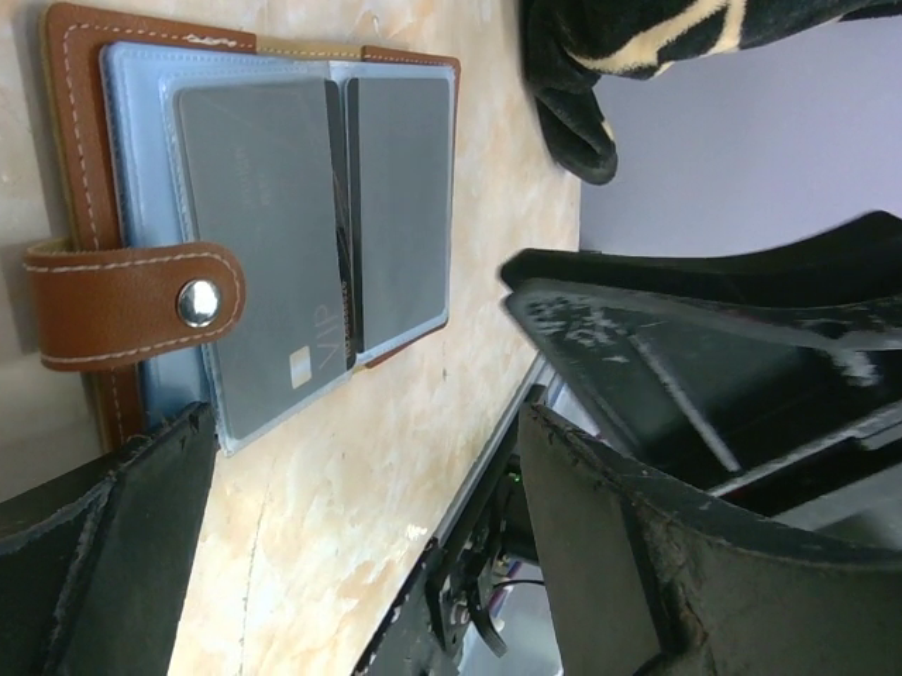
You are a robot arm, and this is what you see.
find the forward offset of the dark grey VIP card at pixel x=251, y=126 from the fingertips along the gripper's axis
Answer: 4.8 centimetres
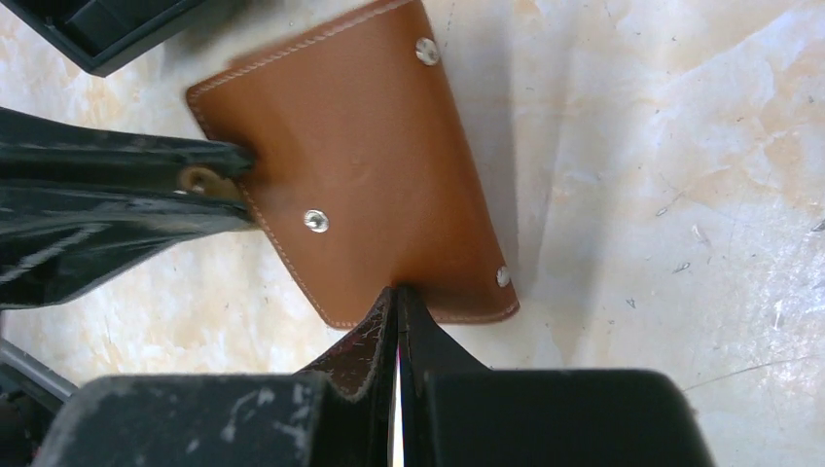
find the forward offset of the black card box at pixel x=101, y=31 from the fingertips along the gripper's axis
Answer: 11.8 centimetres
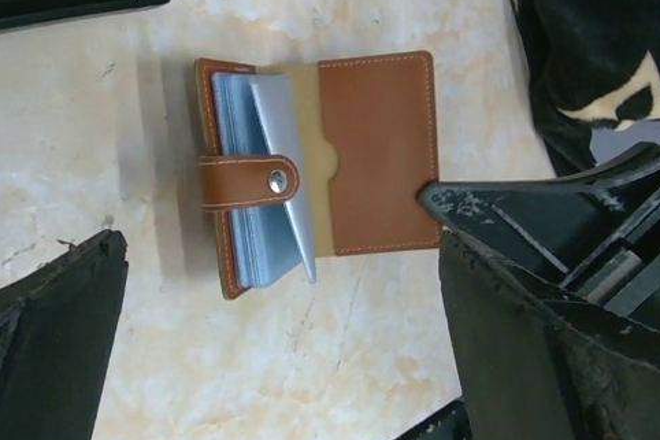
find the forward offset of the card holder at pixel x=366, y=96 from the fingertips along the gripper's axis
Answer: 14.2 centimetres
